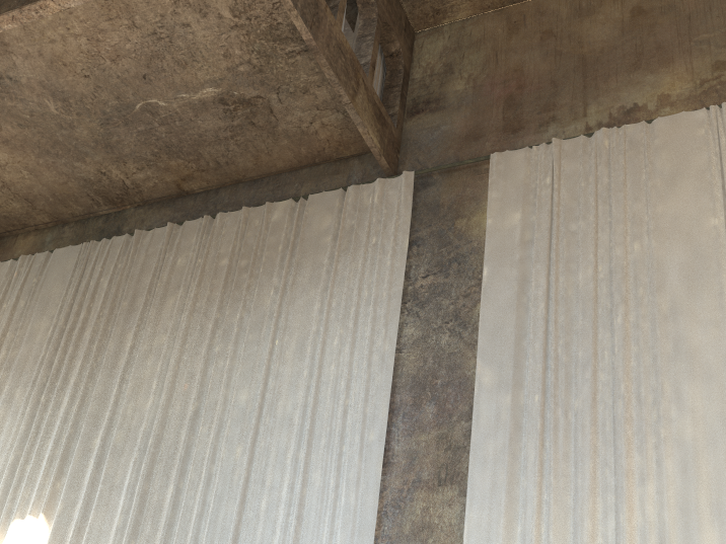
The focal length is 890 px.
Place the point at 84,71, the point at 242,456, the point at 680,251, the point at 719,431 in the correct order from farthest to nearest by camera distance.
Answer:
the point at 84,71 > the point at 242,456 > the point at 680,251 > the point at 719,431

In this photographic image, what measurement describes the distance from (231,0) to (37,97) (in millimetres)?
3266

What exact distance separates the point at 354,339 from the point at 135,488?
302cm

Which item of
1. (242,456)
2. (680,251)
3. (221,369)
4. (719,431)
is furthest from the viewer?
(221,369)

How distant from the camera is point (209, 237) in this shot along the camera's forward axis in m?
12.0

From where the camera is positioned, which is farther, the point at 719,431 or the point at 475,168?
the point at 475,168

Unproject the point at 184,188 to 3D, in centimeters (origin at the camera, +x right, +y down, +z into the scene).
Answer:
(-254, -117, 1304)

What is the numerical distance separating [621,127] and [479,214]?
186 centimetres

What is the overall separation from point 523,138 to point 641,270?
272cm

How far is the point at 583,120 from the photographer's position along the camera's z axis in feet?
35.0

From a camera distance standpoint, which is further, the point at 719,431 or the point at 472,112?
the point at 472,112

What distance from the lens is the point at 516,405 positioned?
859 cm

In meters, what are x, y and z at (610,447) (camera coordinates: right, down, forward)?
(2.26, 1.60, 7.93)

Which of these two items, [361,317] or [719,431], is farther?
[361,317]

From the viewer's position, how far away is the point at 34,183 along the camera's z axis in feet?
43.8

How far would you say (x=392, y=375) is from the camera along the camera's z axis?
31.7 feet

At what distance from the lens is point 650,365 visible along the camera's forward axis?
27.0ft

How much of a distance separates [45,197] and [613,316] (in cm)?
880

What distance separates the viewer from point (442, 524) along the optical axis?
27.3 ft

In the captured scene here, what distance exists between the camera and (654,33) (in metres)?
11.0

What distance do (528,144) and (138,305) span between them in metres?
5.44

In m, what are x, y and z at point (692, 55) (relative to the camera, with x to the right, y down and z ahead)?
(3.85, -2.53, 10.54)

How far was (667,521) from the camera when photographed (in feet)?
23.8
